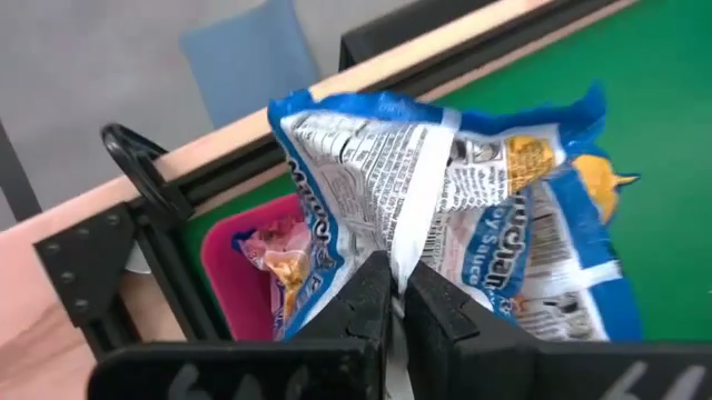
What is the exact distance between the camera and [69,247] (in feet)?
0.748

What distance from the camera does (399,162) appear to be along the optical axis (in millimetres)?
111

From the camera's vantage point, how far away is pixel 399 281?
0.091 metres

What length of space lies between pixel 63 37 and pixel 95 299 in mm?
1224

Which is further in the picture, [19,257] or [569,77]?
[569,77]

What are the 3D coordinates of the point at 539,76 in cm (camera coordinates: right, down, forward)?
(14.5, -10.3, 28.9)

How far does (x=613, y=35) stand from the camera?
11.76 inches

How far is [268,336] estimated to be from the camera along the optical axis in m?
0.206

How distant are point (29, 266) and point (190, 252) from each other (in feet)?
0.362

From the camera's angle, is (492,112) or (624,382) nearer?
(624,382)

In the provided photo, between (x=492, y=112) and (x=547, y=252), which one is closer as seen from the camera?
(x=547, y=252)

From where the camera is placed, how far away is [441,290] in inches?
3.05

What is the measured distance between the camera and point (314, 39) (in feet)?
3.671

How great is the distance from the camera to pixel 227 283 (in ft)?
0.652

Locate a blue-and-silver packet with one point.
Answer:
(446, 211)

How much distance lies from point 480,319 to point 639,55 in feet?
1.147

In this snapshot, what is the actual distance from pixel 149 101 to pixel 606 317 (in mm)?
1228

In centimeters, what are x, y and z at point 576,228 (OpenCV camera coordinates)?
(8.5, 1.0, 13.9)
